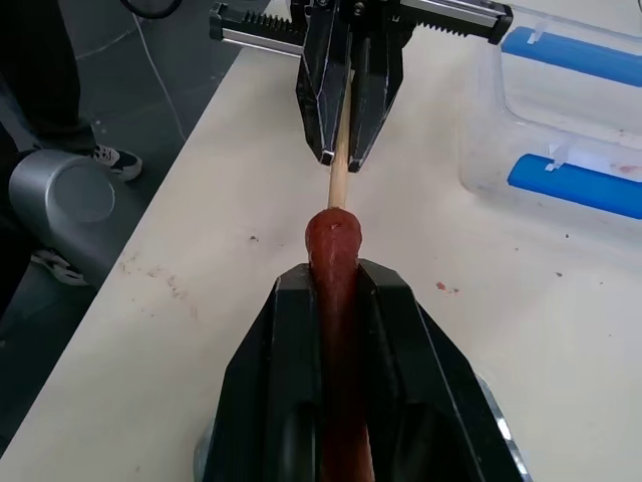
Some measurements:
Of the two, the spot at column 456, row 207 and the sausage near column 334, row 262, the one nearest the camera is the sausage near column 334, row 262.
Looking through the camera, the spot at column 76, row 253 is about 36 centimeters away.
Looking through the camera, the spot at column 188, row 281 is about 20 centimeters away.
In this image, the depth of the spot at column 118, row 155 is roughly 108 centimeters.
The range from the camera to the spot at column 465, row 181 is 25 centimeters.
The straight-line distance between the spot at column 57, row 373 and the sausage near column 334, row 262 is 15 centimeters.
